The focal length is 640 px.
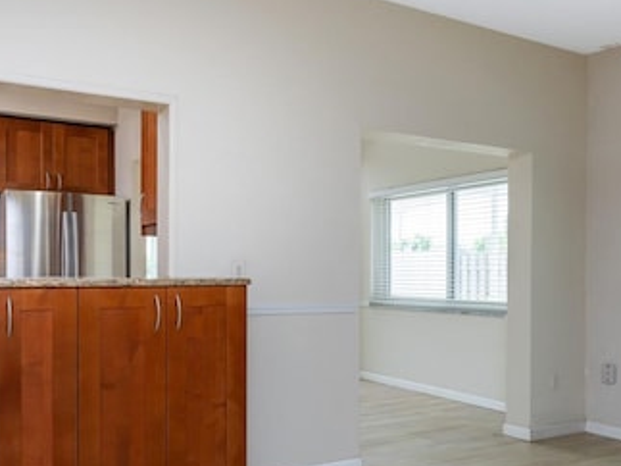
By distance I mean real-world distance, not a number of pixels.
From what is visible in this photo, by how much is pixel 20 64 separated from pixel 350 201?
76.6 inches

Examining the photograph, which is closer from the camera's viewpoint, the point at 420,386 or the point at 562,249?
the point at 562,249

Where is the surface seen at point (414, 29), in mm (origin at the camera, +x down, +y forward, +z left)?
(-1242, 4206, -609)

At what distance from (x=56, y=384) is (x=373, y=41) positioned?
8.97 feet

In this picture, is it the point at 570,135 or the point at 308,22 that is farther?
the point at 570,135

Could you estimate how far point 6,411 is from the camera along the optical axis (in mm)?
2215

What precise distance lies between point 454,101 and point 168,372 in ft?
8.94

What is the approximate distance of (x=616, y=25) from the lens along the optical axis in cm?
464

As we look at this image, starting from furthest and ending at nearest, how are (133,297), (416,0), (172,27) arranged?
(416,0) → (172,27) → (133,297)

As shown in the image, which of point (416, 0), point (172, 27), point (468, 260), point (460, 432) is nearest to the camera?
point (172, 27)

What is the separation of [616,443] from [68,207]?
427cm

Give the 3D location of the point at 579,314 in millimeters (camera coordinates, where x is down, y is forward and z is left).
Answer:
(618, 5130, -1943)

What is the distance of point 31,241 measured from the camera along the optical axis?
4517 millimetres

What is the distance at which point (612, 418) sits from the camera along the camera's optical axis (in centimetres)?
498

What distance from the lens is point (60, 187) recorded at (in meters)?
4.85

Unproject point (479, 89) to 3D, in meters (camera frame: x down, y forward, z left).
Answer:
(-0.93, 4.56, -1.08)

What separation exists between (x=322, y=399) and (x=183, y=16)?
85.7 inches

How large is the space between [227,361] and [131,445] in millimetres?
564

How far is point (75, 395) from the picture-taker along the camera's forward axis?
2.38m

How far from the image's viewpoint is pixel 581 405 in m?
5.12

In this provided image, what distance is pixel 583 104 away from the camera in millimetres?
5262

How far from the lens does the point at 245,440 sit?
2864 mm

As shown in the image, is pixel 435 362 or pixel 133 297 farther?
pixel 435 362
